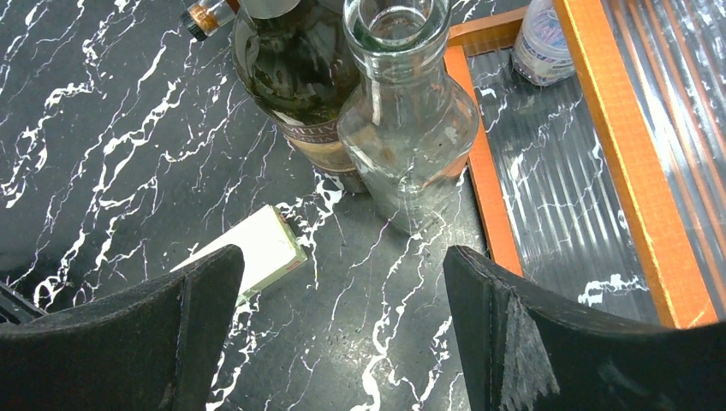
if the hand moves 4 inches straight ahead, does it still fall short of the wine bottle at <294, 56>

nope

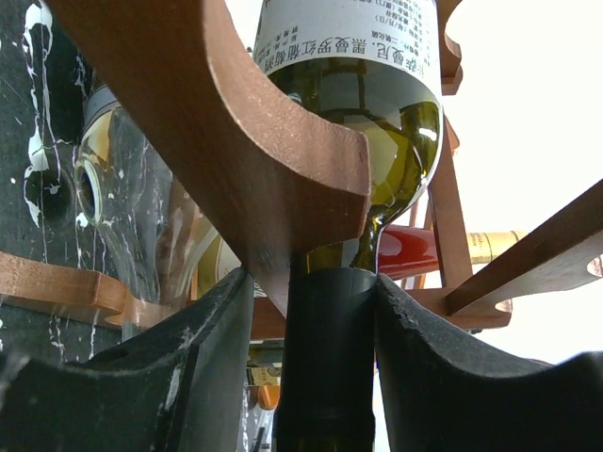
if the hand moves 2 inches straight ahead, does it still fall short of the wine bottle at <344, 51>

nope

